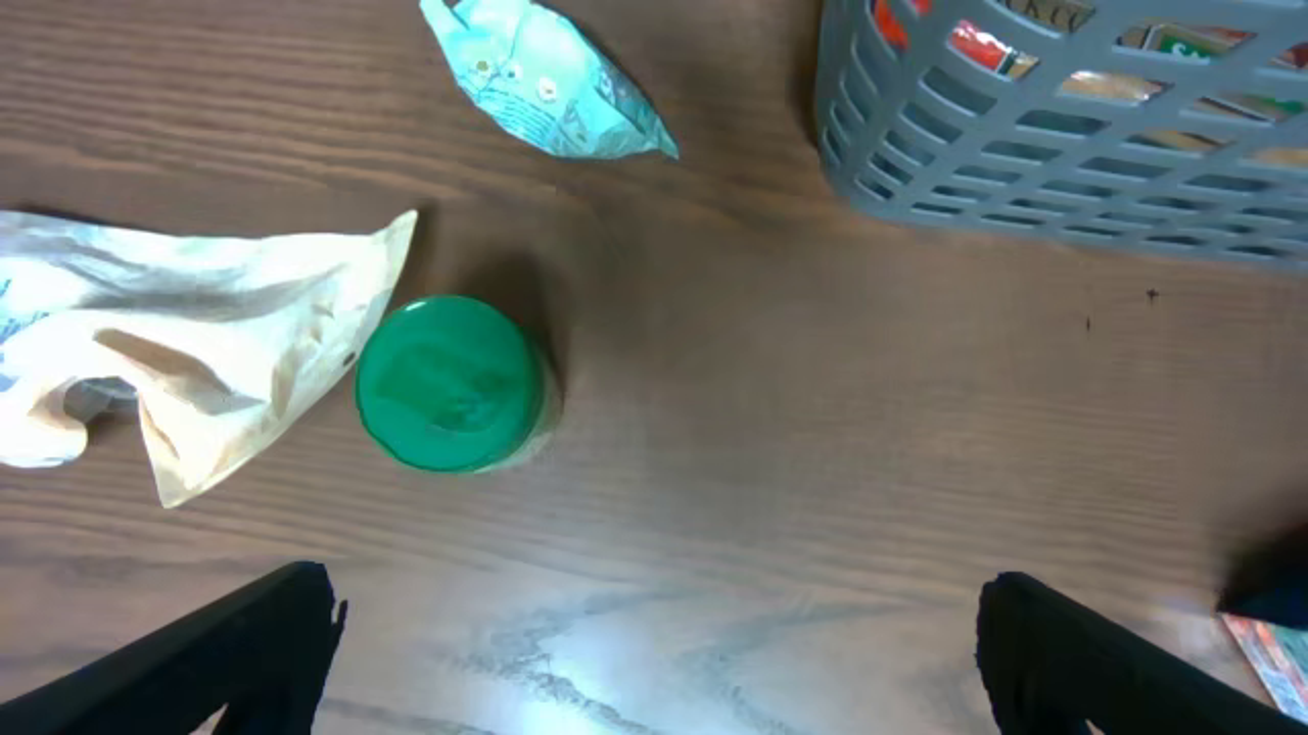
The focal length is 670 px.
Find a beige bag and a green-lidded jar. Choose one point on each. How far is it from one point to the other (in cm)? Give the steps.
Beige bag: at (205, 337), depth ~ 27.7 cm
Green-lidded jar: at (450, 384), depth ~ 24.1 cm
Gap in the image plane ~ 11.7 cm
Depth gap = 27.7 - 24.1 = 3.6 cm
Total distance = sqrt(gap in the image plane**2 + depth gap**2) = sqrt(11.7**2 + 3.6**2) = 12.2 cm
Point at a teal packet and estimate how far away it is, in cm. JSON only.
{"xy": [548, 82], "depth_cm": 30.4}
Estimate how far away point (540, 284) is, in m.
0.332
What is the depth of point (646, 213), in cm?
33.7
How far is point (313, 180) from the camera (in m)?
0.336
